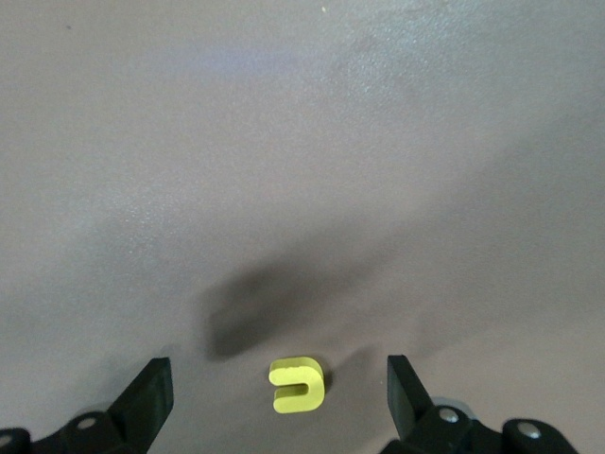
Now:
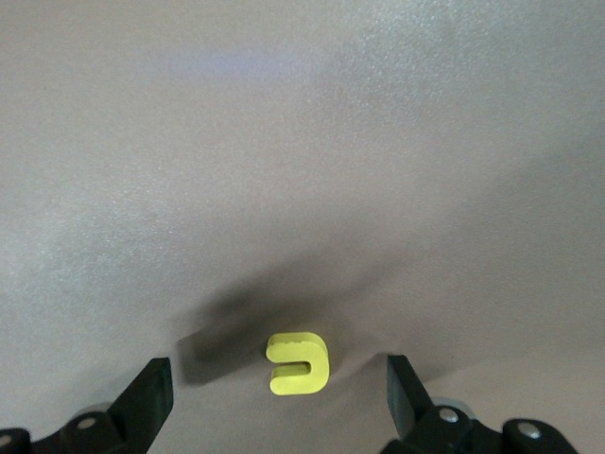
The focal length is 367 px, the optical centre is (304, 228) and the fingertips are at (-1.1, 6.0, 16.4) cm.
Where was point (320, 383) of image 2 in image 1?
[317, 402]
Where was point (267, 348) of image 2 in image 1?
[270, 372]
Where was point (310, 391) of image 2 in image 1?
[308, 408]
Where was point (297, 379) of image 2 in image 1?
[296, 399]
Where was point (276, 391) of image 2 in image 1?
[278, 410]
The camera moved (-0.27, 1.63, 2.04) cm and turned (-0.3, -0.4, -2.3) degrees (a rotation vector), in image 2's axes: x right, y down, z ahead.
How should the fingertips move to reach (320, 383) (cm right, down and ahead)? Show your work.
Match in image 1: (317, 402)
Lens distortion: small
With the camera's turn undone = (317, 402) rotated by (0.3, 0.4, 2.3) degrees = (313, 400)
Disparity in y = 400 - 383 = 17 px
Pixels from centre = 400 - 228 = 172 px
Depth = (focal length · move down - pixels from centre · move ahead) / disparity = (367 · 1.63 - 172 · 2.04) / 17 = (598.21 - 350.88) / 17 = 247.33 / 17 = 14.5 cm
Right of the camera = (x - centre x) · depth / focal length = (320 - 304) · 14.5 / 367 = 0.6 cm
Down from the camera = (y - centre y) · depth / focal length = (383 - 228) · 14.5 / 367 = 6.1 cm
Offset = (right, down, depth) - fingertips = (0.6, 6.1, 14.5) - (-1.1, 6.0, 16.4) = (1.7, 0.1, -1.9) cm
Between the fingers? yes
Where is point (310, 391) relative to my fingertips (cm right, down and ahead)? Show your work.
Match in image 1: (308, 408)
Lens distortion: small, but there's too little parallax to triangulate reliably
Depth ≈ 14.5 cm
Right of the camera = (x - centre x) · depth / focal length = (310 - 304) · 14.5 / 367 = 0.2 cm
Down from the camera = (y - centre y) · depth / focal length = (391 - 228) · 14.5 / 367 = 6.4 cm
Offset = (right, down, depth) - fingertips = (0.2, 6.4, 14.5) - (-1.1, 6.0, 16.4) = (1.3, 0.4, -1.9) cm
Between the fingers? yes
